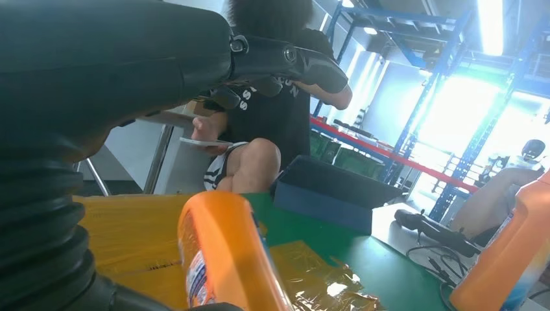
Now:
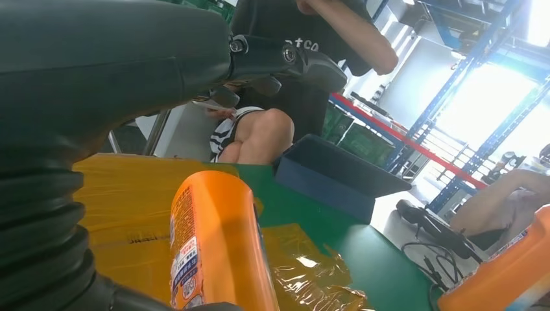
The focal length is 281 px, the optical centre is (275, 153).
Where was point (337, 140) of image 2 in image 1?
[328, 164]
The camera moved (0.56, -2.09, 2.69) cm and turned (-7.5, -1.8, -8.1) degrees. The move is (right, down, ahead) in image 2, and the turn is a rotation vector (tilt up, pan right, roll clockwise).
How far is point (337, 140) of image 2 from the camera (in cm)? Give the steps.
Same point in image 1: (328, 164)
Lens distortion: small
With the camera's turn undone = (328, 164) rotated by (7.5, 1.8, 8.1) degrees = (338, 135)
Disparity in y = 135 - 140 = -5 px, too small to triangulate
Estimated depth ≈ 237.9 cm
